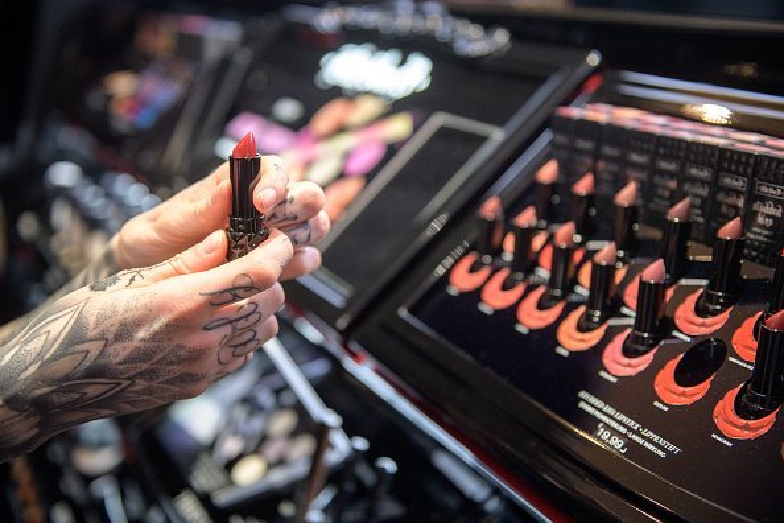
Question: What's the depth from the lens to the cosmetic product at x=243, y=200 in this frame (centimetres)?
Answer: 80 cm

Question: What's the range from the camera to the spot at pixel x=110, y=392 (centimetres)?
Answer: 83 cm

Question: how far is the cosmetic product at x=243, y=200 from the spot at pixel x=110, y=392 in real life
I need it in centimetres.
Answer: 16 cm

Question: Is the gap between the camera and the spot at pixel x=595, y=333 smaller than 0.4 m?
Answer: no

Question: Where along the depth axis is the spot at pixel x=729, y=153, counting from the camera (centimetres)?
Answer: 83 cm

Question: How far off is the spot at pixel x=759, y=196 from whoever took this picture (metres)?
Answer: 0.81 m

